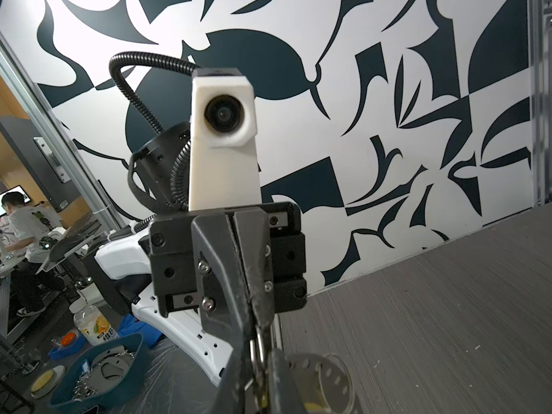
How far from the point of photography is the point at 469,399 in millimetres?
424

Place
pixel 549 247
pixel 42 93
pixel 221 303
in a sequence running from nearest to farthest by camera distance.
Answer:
pixel 221 303 < pixel 42 93 < pixel 549 247

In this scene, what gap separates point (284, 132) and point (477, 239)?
0.512 metres

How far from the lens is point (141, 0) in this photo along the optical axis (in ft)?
1.678

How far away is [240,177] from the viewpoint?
17.5 centimetres

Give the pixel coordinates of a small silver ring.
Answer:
[257, 349]

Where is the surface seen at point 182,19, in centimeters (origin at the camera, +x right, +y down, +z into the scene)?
(-18.9, -35.1, 53.0)

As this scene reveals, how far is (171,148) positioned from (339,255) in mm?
630

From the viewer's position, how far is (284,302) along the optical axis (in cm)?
18.0

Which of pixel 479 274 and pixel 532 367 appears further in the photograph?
pixel 479 274

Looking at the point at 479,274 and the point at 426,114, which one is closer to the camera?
the point at 479,274

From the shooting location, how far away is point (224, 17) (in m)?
0.537

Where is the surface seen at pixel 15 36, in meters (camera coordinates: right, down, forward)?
(-0.525, -0.322, 0.509)

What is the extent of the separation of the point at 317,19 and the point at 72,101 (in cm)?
54.3

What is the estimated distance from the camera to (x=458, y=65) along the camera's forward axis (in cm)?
61.9

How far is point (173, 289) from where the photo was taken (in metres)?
0.168

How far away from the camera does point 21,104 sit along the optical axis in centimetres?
53.4

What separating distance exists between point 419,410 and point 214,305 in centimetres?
44.7
